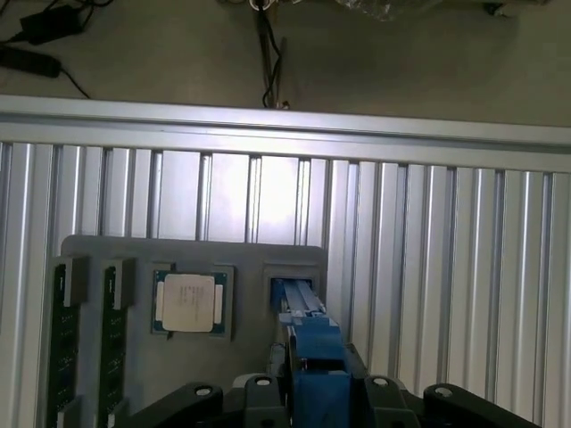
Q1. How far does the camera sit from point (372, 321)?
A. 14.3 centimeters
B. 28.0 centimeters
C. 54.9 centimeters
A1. B.

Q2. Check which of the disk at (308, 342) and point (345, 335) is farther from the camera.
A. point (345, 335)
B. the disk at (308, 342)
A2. A.

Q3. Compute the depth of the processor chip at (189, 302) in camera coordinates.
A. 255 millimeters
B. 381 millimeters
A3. A.

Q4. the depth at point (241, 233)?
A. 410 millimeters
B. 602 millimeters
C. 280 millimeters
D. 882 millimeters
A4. C.

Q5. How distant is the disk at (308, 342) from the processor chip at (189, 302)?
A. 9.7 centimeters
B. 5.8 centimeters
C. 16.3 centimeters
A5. C.

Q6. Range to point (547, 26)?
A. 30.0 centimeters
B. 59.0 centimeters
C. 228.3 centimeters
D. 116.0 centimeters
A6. D.

